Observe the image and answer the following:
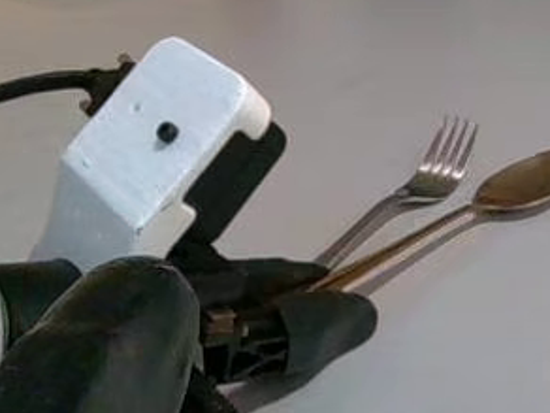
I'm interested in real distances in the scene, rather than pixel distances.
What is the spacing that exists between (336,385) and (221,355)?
37mm

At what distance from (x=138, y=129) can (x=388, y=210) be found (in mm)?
159

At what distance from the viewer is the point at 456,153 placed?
0.366 m

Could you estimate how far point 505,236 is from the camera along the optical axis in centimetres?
30.0

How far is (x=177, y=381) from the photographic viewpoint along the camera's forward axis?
0.097 meters

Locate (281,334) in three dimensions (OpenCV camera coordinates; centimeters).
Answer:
(0.2, 4.1, 24.4)

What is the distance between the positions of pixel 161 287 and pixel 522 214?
0.249 metres

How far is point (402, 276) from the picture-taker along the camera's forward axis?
11.31 inches

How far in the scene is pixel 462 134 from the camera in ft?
1.255

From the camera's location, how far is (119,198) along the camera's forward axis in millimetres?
196

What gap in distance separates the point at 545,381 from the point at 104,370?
0.607 feet

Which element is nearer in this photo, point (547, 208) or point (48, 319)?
point (48, 319)

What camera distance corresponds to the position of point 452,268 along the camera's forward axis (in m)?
0.287

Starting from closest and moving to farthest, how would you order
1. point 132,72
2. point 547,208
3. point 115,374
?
point 115,374
point 132,72
point 547,208

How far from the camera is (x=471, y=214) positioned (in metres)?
0.320

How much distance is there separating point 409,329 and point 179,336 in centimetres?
17.3

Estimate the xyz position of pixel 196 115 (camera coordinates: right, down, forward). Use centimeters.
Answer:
(-1.9, -2.2, 19.4)

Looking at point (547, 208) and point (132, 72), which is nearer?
point (132, 72)

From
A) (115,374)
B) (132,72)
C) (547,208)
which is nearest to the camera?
(115,374)

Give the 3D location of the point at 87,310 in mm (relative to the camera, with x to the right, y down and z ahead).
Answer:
(-19, 11, 83)

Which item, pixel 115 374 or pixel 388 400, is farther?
pixel 388 400

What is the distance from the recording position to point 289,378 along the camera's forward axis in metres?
0.245

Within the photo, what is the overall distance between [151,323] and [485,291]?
0.204 meters
